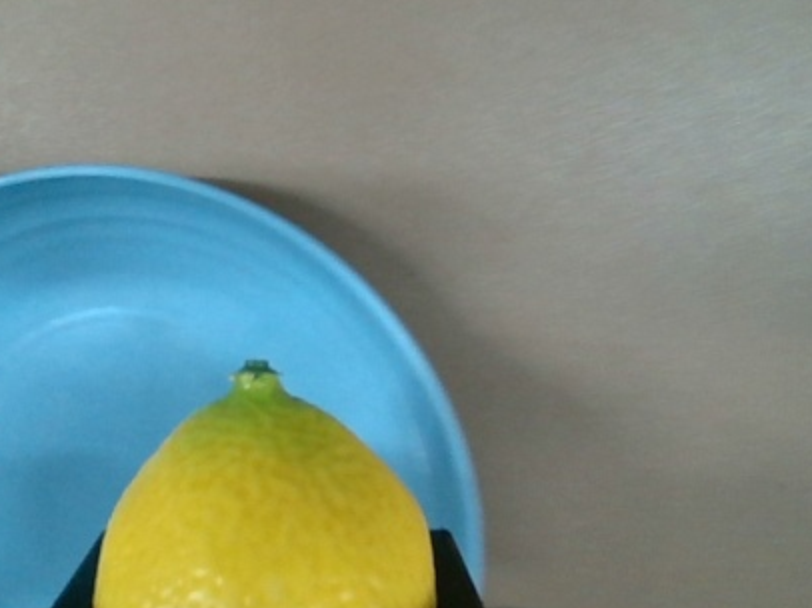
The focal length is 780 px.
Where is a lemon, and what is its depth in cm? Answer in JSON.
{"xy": [265, 593], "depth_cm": 10.9}
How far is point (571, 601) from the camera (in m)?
0.217
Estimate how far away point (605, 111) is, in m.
0.199
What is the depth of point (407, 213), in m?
0.209
